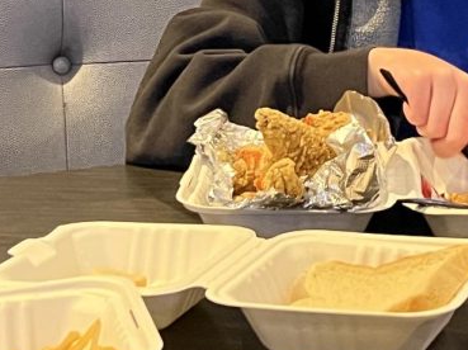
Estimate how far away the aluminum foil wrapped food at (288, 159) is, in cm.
103.1
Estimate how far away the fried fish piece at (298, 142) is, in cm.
103.4
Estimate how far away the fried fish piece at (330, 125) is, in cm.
105.5
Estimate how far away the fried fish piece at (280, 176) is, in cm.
101.0
